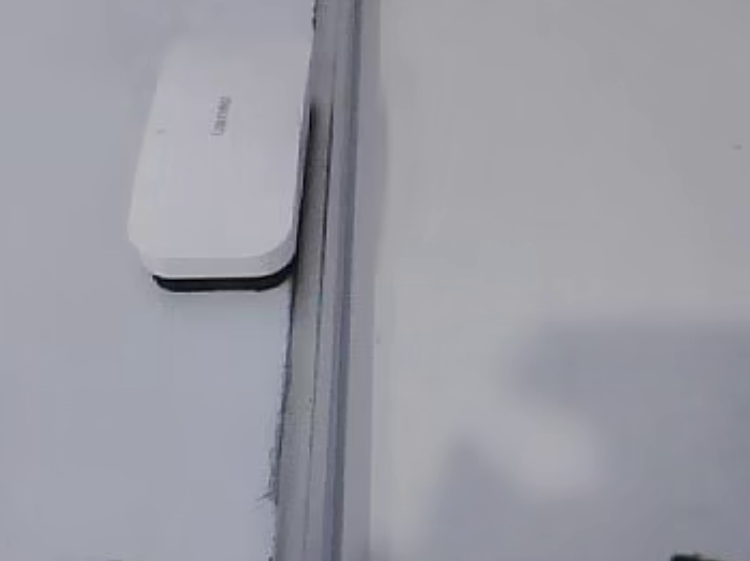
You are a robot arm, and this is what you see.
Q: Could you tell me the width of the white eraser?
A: 6.2cm.
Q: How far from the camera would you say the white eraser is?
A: 39.7cm.
